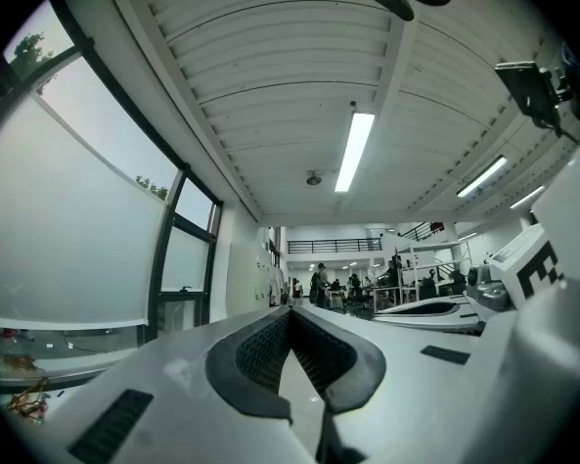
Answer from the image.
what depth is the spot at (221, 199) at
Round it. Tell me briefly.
Roughly 1.7 m.

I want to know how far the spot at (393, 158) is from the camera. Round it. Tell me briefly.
It's about 1.4 m away.

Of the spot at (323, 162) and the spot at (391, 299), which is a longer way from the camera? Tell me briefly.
The spot at (391, 299), by depth.

